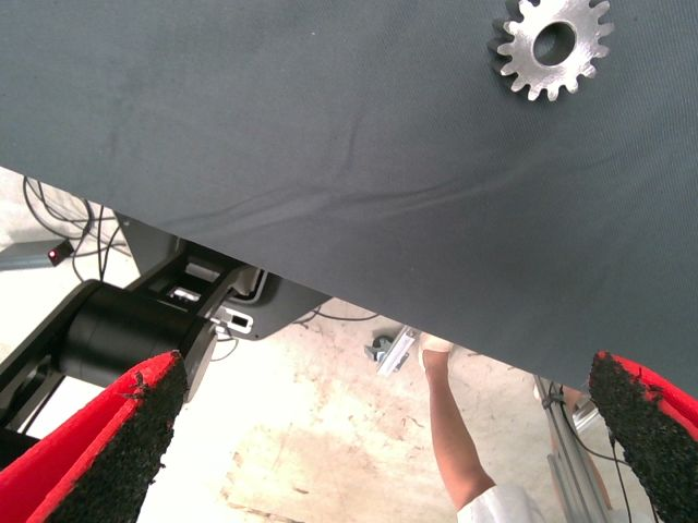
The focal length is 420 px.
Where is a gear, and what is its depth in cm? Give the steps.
Location: (590, 29)
Opposite edges: (496, 50), (608, 50)
Size in the image = 608 − 496 = 112 px
Actual size ≈ 4.3 cm
Depth = focal length × actual size ÷ size in the image = 420 × 4.3 ÷ 112 = 16.1 cm
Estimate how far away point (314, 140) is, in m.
0.210
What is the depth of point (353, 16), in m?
0.180
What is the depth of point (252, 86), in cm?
19.9
